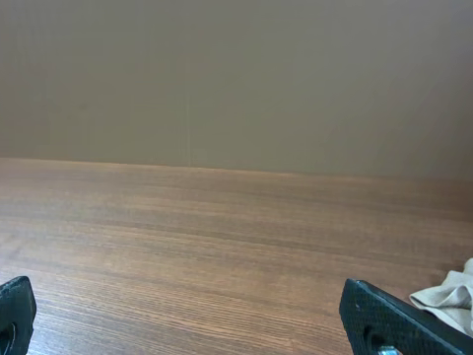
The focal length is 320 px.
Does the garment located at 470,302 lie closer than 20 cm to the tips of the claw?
No.
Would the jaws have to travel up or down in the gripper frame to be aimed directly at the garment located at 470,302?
Down.
